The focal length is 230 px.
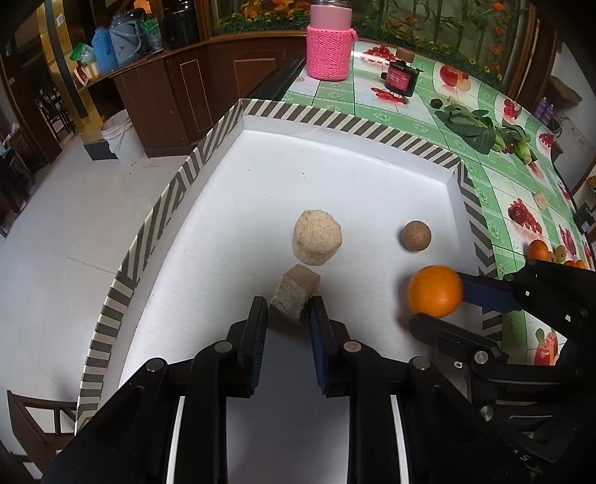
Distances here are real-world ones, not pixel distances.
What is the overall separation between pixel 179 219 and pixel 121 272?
0.194ft

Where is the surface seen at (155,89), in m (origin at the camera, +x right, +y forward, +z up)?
(-0.734, 0.911, 0.868)

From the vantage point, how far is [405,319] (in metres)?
0.126

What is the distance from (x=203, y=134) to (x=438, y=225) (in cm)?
148.5

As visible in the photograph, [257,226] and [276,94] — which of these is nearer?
[257,226]

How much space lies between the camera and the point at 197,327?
0.393 ft

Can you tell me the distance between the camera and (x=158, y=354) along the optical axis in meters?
0.108

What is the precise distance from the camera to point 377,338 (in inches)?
4.75

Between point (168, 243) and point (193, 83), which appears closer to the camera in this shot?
point (168, 243)

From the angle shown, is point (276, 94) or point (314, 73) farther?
point (314, 73)

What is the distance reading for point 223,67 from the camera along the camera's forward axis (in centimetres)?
95.5

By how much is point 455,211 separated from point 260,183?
0.177 metres

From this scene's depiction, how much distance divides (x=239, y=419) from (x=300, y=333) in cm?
6.2

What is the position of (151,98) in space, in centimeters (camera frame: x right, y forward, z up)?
(-78.5, 96.3, 84.6)

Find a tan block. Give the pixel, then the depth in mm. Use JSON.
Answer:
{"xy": [296, 292], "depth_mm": 108}

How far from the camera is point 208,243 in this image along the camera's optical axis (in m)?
0.146

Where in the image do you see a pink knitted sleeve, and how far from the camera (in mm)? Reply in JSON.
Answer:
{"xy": [328, 48], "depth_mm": 263}

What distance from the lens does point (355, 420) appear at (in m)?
0.047

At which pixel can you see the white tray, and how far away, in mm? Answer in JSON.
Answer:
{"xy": [402, 138], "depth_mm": 174}

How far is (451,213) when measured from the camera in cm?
17.2
